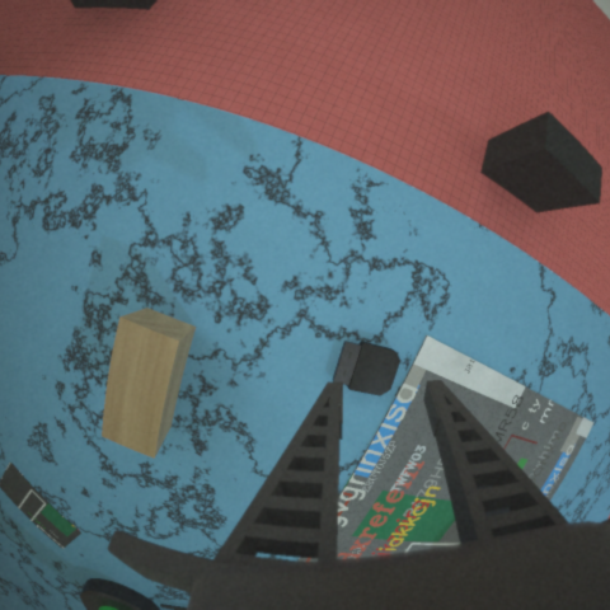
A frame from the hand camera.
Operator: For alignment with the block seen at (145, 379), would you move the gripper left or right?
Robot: My answer: left.
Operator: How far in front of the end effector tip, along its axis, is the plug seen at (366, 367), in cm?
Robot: I'd say 7.2 cm.
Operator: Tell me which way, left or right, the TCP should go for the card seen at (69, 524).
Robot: Hmm, left.
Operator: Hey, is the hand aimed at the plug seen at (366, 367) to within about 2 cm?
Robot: No.
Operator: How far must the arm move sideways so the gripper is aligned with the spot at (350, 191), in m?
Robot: Just about 0.011 m left.
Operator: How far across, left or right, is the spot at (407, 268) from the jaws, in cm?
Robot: My estimate is 2.5 cm right.
